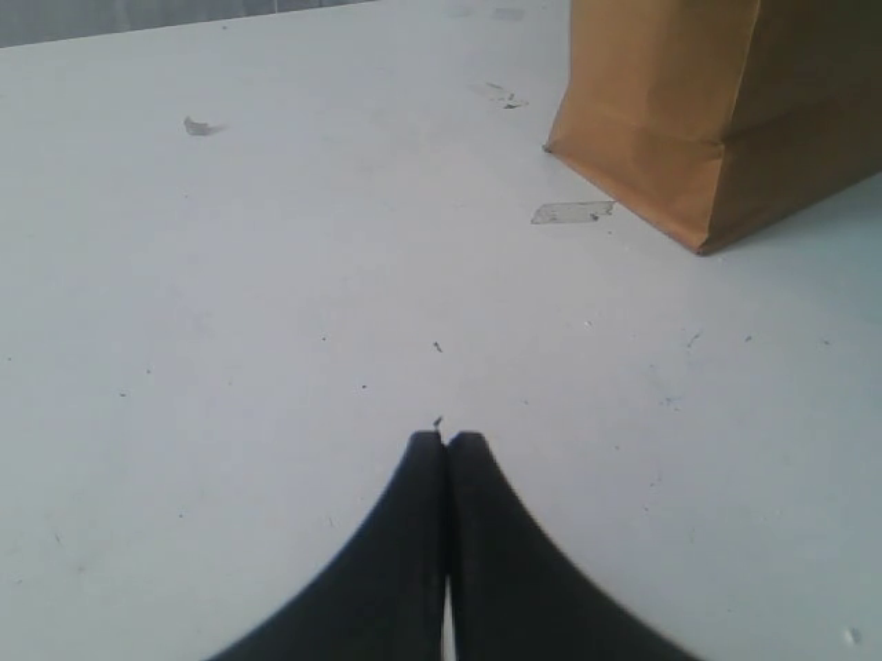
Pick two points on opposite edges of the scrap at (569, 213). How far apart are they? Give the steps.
Real span ≈ 4.6 cm
Edges: (533, 215), (612, 211)
Span in the image = √((612 - 533)² + (215 - 211)²) = 79 px
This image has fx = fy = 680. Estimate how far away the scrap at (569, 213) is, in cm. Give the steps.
Distance from the camera = focal length × real span / span in the image = 680 × 4.6 / 79 = 39.6 cm
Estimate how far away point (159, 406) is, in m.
0.291
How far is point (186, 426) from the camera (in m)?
0.283
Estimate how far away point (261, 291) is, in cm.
35.0
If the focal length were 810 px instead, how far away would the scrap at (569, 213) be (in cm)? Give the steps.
Distance from the camera = focal length × real span / span in the image = 810 × 4.6 / 79 = 47.2 cm
